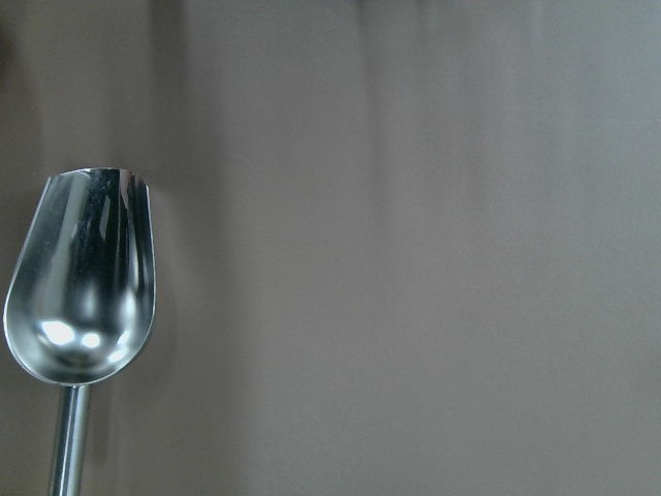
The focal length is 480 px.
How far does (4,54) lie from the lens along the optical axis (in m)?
0.342

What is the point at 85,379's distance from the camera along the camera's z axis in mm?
301

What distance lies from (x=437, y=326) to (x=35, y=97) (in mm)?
335

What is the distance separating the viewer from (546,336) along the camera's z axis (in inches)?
13.76

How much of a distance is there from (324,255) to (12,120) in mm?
246

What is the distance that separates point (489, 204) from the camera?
34.6 cm

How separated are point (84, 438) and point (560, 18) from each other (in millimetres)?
434

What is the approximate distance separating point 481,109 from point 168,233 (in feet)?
0.799

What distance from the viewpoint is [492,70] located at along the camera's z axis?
1.126 ft

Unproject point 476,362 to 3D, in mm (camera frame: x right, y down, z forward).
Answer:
(106, 85, 350)

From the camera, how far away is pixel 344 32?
34.2 centimetres

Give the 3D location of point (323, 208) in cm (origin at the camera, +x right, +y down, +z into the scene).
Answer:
(-0.6, -2.8, 34.7)

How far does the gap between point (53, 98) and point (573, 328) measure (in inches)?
16.26

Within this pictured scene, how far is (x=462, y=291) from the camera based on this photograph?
0.349 m

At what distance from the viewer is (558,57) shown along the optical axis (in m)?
0.343

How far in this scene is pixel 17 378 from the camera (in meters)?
0.351

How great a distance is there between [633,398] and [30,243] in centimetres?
43.8

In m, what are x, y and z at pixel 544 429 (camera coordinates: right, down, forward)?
(0.157, 0.135, 0.352)
